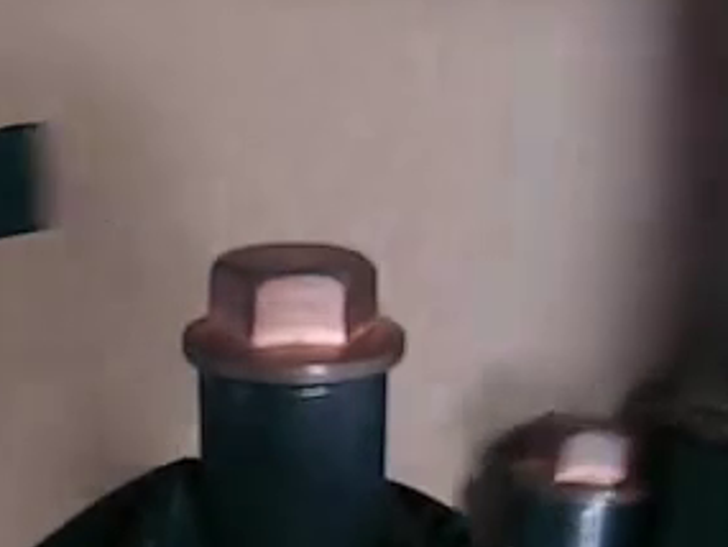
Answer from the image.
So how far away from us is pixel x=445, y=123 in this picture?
Maybe 179 mm.
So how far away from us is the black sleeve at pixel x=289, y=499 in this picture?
Maybe 122 mm.
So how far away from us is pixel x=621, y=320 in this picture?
Maybe 176 mm.
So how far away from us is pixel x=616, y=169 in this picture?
Maybe 177 mm.
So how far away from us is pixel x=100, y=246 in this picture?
Maybe 183 mm.
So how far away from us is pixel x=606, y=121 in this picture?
Maybe 178 mm.
